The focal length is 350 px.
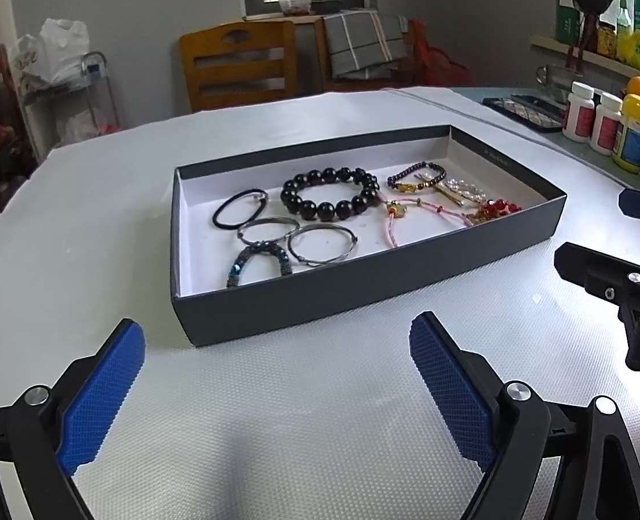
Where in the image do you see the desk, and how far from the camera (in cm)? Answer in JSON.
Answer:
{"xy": [279, 419], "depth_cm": 15.8}

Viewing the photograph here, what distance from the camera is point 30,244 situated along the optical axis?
10.62 inches

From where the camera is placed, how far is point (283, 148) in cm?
30.9

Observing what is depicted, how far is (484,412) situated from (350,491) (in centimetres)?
9.0

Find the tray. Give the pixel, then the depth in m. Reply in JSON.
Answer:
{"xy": [336, 299], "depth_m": 0.199}

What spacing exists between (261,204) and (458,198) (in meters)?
0.17

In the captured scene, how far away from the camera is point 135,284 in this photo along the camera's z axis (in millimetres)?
231

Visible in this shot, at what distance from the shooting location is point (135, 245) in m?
0.27

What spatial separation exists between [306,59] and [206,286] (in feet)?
3.78

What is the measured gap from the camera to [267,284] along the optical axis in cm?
17.3

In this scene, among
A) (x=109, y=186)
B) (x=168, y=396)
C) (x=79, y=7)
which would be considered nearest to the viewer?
(x=168, y=396)

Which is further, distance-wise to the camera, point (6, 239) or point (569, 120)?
point (569, 120)

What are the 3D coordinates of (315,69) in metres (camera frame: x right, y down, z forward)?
(-0.001, -0.680, 1.141)

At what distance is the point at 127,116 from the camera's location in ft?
3.63

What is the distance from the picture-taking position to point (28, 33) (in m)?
0.76

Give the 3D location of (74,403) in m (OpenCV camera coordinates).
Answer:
(-0.055, 0.036, 0.063)

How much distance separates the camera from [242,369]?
180 mm

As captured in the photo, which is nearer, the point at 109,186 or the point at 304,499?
the point at 304,499

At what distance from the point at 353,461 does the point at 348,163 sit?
10.64 inches
